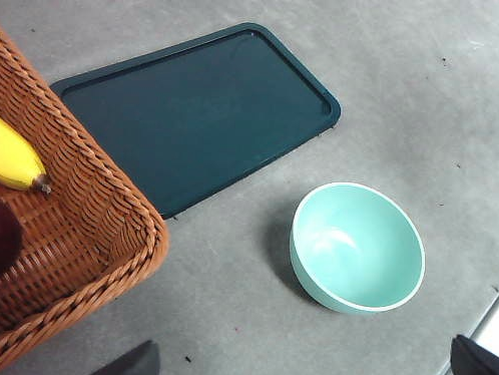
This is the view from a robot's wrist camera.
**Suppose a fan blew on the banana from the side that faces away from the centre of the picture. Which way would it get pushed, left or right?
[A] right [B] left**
A

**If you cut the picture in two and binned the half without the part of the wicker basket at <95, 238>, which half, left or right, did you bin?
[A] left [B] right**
B

